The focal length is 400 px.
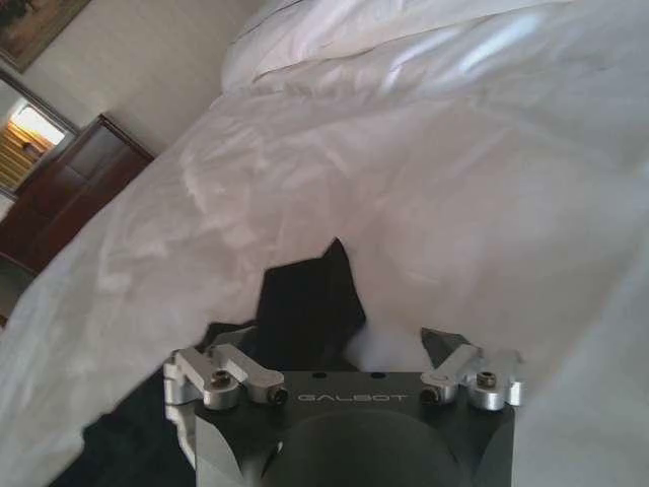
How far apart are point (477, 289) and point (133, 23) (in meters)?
3.32

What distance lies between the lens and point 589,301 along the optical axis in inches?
6.61

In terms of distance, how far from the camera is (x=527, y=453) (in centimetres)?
15.6

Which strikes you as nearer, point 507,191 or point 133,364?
point 507,191

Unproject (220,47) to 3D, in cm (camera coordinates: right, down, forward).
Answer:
(-75.9, -152.5, 302.4)

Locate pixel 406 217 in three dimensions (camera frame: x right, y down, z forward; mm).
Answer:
(62, -21, 286)

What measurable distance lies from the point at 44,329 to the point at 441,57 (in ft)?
2.81

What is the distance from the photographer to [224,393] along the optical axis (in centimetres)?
12.0

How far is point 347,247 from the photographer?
316mm

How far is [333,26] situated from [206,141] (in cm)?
35.9

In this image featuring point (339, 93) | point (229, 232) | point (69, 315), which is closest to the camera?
point (229, 232)

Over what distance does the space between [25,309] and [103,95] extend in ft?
7.32

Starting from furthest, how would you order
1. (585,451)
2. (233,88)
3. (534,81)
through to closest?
(233,88) → (534,81) → (585,451)

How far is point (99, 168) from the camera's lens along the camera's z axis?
2.59 m

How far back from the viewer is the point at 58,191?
2.54 meters

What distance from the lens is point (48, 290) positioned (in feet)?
3.44

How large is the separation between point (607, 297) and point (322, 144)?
0.36 meters

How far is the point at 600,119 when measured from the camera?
0.22 m

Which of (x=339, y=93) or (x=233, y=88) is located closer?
(x=339, y=93)

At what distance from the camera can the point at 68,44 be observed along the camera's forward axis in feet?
8.75

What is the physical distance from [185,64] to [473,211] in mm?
3244

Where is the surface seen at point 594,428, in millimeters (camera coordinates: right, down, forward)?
(101, 67, 144)

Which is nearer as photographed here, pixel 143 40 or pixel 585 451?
pixel 585 451
